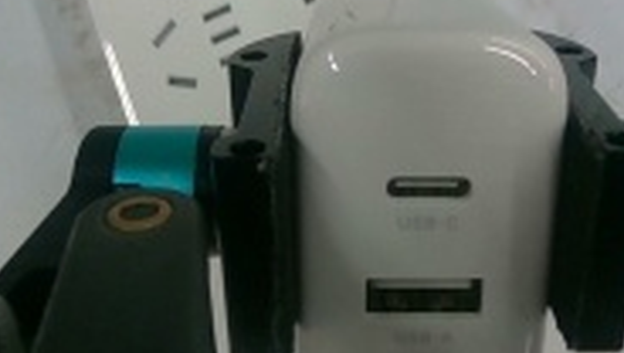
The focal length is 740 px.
pixel (452, 337) z-depth = 9.4 centimeters
camera range to the white USB charger at (425, 222) = 8.8 centimeters
depth at pixel (273, 290) = 8.6 centimeters
depth of pixel (157, 195) = 7.8 centimeters
